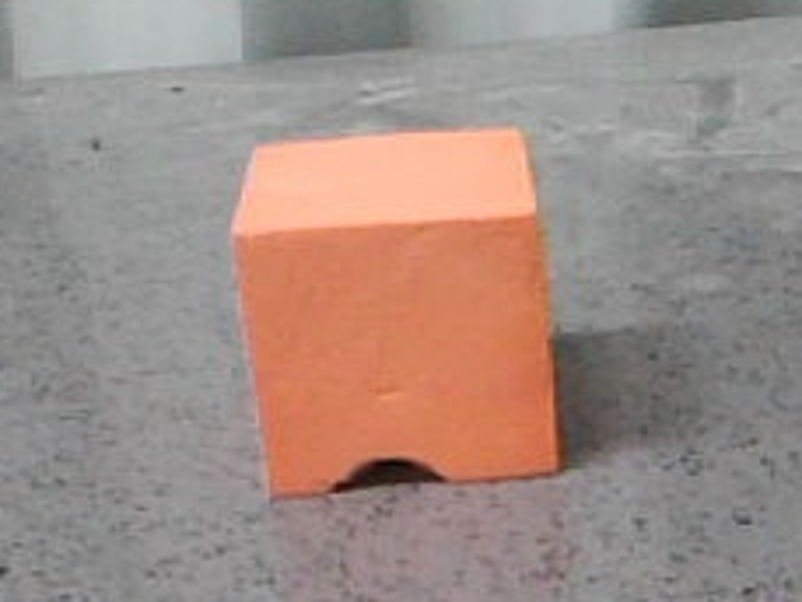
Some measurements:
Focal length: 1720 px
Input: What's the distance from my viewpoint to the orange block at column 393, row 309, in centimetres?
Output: about 35.0 cm
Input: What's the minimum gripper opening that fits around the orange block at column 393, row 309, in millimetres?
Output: about 62 mm
